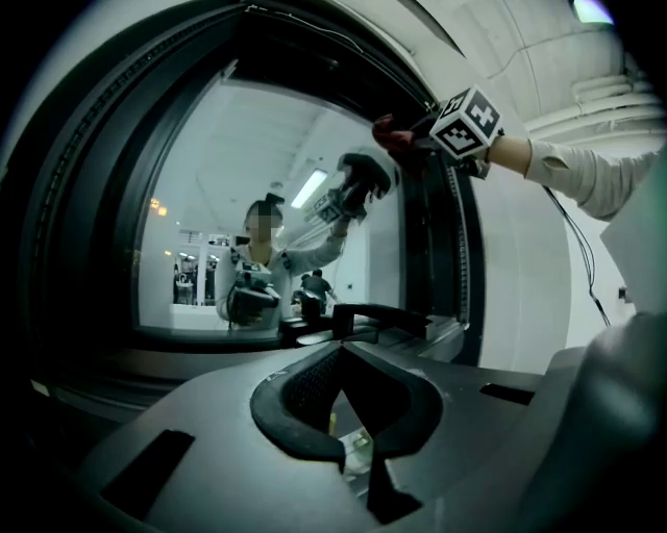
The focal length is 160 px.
What's the depth of the spot at column 321, row 131 in this frame in metres? About 1.37 metres
Which one is more distant from the lens: the cloth at pixel column 391, row 133 or the spot at column 221, row 182? The spot at column 221, row 182
Camera-to-spot at column 287, row 257 range in metres? About 0.74 metres
Which is nearest the camera out of the spot at column 238, row 167 and the spot at column 379, row 233? The spot at column 379, row 233
